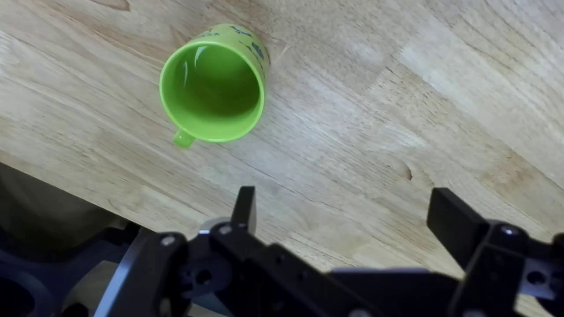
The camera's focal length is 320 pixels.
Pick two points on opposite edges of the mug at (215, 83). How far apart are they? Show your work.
Real size: about 8.7 cm
Opposite edges: (159, 92), (265, 76)
Apparent size = sqrt((265 - 159)^2 + (92 - 76)^2) = 107 px
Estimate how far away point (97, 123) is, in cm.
38.3
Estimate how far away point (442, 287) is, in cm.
9.0
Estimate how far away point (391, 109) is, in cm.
36.7
